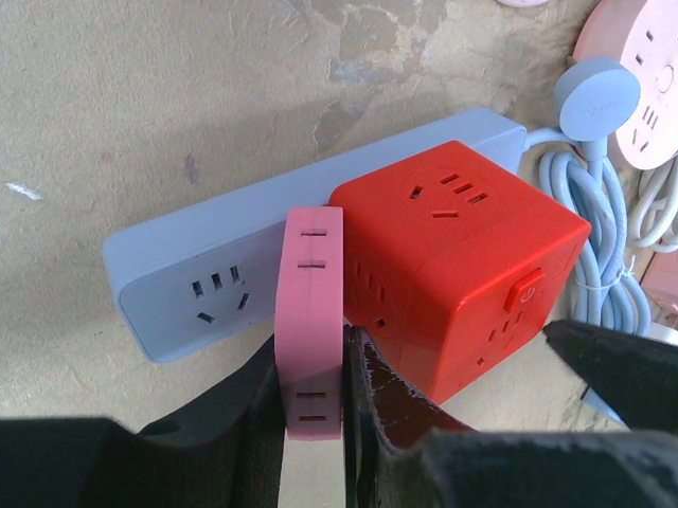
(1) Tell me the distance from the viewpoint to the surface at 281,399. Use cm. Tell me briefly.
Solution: That's 9.0 centimeters.
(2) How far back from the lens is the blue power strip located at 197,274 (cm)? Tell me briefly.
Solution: 13.6 centimeters from the camera.
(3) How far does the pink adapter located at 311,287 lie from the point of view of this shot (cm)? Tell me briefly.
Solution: 11.3 centimeters or so.
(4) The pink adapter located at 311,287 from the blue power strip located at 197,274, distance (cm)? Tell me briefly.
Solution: I'd say 4.2 centimeters.
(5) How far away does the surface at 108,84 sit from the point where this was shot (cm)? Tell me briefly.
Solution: Approximately 15.2 centimeters.
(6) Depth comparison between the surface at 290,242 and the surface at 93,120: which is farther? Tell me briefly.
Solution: That's the surface at 93,120.
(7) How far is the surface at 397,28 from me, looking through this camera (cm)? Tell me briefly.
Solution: Maybe 19.7 centimeters.
